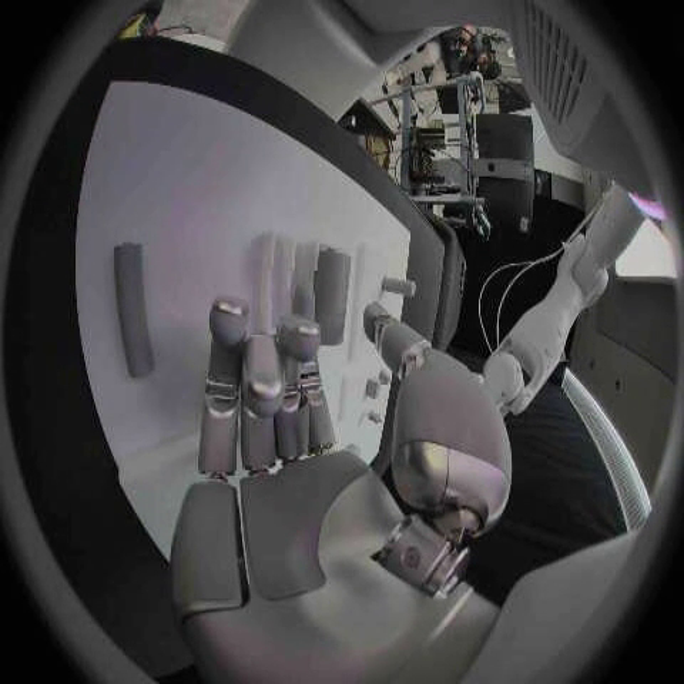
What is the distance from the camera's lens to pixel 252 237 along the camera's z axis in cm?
11.2

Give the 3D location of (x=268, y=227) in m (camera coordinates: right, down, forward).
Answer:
(-0.047, -0.063, 0.118)

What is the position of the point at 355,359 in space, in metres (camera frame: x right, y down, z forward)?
(0.023, 0.018, 0.236)

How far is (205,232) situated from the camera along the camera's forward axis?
0.089m

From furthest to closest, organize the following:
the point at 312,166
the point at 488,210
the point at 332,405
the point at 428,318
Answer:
the point at 488,210 → the point at 428,318 → the point at 332,405 → the point at 312,166

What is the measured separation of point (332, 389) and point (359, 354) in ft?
0.172

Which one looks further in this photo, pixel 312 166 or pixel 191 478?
pixel 312 166

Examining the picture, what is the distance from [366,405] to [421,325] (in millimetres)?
277

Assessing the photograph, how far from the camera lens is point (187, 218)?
0.257 ft

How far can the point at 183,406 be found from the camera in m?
0.096

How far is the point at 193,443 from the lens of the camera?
4.05 inches

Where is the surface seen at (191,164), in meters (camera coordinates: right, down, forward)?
(-0.081, -0.079, 0.071)

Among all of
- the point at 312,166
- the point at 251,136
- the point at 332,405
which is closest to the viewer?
the point at 251,136

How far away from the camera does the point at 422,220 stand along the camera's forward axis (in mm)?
358

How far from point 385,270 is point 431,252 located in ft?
0.939

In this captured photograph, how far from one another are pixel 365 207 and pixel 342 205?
4.1cm

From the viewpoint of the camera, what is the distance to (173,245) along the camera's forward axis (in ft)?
0.250

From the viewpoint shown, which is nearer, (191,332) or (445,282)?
(191,332)

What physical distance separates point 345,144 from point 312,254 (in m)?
0.109

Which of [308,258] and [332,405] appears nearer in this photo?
[308,258]

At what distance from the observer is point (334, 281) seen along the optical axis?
139mm

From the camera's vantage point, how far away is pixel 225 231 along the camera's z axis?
0.321ft

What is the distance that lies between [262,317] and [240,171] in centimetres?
8.0
